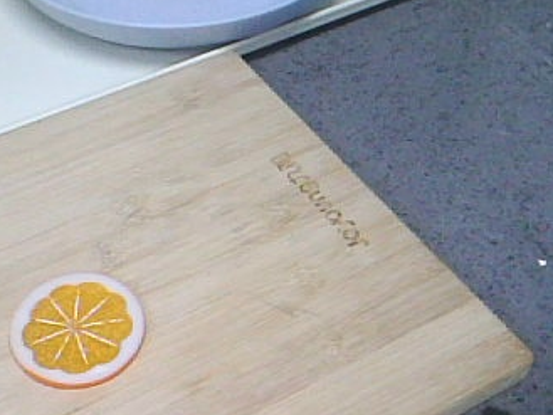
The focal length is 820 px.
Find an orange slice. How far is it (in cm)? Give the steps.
Position in the image: (79, 321)
Edges: (10, 330), (143, 330)
Size in pixels = 143 - 10 = 133 px
Actual size ≈ 5.6 cm
Distance from the camera = focal length · actual size / size in pixels = 820 · 5.6 / 133 = 34.5 cm
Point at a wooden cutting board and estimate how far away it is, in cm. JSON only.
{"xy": [311, 338], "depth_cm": 34.8}
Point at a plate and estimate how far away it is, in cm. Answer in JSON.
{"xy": [113, 0], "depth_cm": 50.8}
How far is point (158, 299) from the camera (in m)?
0.362
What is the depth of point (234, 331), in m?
0.351
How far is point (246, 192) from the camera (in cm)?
39.6
